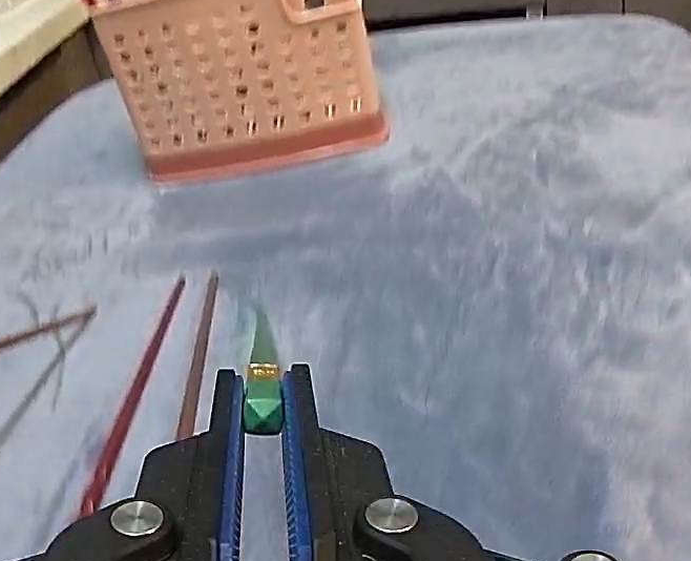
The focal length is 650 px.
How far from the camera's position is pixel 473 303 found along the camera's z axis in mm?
323

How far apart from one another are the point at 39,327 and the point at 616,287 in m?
0.330

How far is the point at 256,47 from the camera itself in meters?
0.417

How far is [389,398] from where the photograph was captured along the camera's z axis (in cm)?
28.8

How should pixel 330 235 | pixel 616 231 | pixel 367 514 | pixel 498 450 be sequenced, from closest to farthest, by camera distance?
pixel 367 514
pixel 498 450
pixel 616 231
pixel 330 235

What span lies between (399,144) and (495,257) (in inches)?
5.80

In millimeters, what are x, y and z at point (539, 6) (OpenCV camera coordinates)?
(284, -379, 838)

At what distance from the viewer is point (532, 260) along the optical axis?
338mm

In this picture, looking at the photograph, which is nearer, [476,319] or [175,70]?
[476,319]

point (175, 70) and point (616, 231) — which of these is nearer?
point (616, 231)

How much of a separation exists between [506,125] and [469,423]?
258 millimetres

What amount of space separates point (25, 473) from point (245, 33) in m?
0.302

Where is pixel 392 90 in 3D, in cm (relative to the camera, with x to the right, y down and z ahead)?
(4.1, -15.8, 53.0)

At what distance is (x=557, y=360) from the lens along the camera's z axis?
284mm

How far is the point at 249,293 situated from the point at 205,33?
0.180 m

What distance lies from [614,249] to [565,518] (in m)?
0.162

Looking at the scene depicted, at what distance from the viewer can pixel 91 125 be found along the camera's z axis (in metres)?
0.599

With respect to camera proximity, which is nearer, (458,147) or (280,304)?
(280,304)

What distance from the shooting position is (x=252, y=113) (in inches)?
17.46

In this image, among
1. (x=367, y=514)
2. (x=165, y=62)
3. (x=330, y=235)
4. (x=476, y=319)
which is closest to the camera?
(x=367, y=514)

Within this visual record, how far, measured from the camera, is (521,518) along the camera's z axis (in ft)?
0.752

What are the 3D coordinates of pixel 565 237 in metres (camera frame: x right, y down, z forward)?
(0.122, -0.022, 0.346)

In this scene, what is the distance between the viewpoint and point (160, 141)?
1.508 feet
